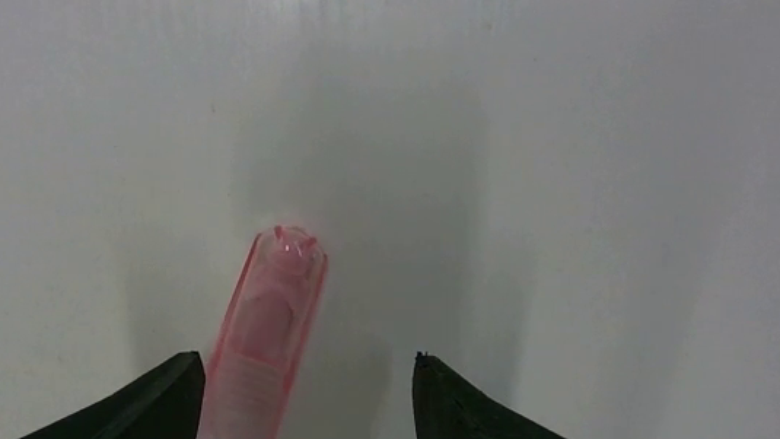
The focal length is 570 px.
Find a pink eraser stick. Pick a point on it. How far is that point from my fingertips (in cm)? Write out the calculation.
Where the fingertips would meet: at (303, 369), depth ≈ 14.9 cm
Pink eraser stick: at (254, 362), depth ≈ 15.8 cm
Ahead = object depth - fingertip depth = 15.8 - 14.9 = 0.9 cm
Right of the fingertips ≈ -1.4 cm
Down from the fingertips ≈ -0.1 cm
Straight-line distance = √(ahead² + right² + down²) = √(0.9² + (-1.4)² + (-0.1)²) = 1.7 cm
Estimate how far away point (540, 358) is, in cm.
16.9
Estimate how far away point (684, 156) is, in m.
0.147
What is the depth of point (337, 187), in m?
0.151
